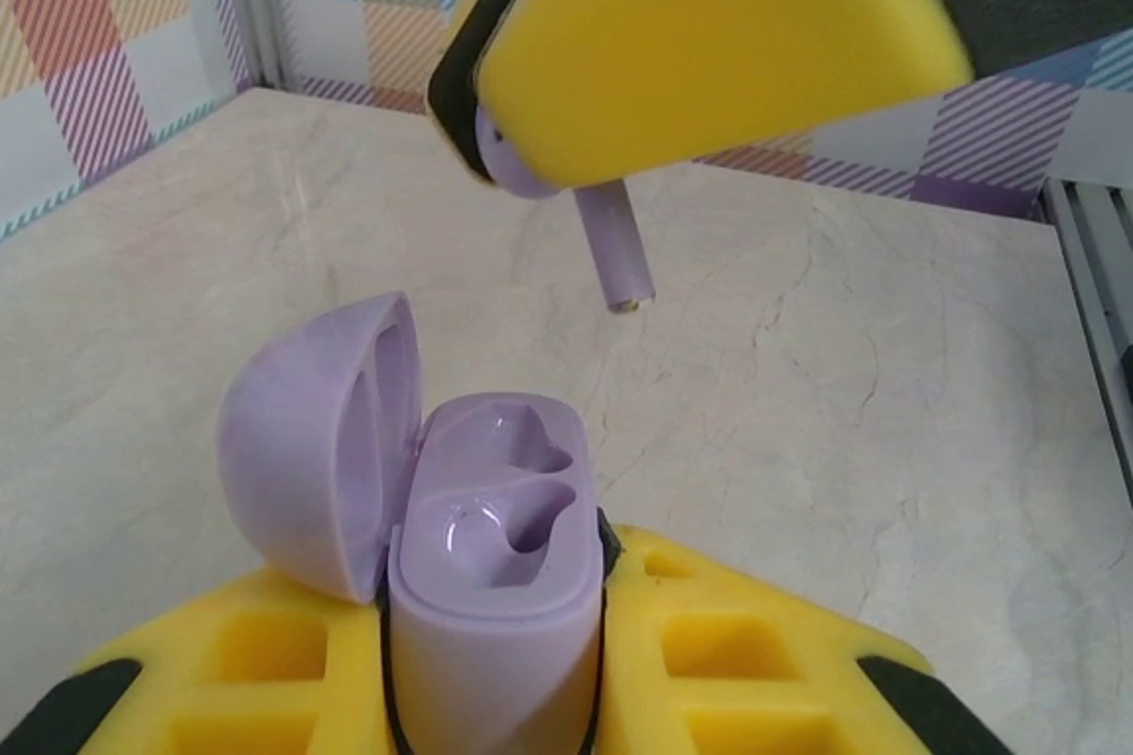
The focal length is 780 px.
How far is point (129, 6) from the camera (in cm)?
67.3
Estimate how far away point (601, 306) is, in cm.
49.0
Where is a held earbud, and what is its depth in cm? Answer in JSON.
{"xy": [619, 249], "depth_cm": 9.1}
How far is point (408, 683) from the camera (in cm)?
6.7
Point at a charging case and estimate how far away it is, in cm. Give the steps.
Position in the image: (493, 600)
Endpoints: (297, 331), (592, 704)
Span in pixels = √((592 − 297)² + (704 − 331)²) = 476 px
True span ≈ 4.3 cm
Depth = focal length × true span / span in pixels = 780 × 4.3 / 476 = 7.0 cm
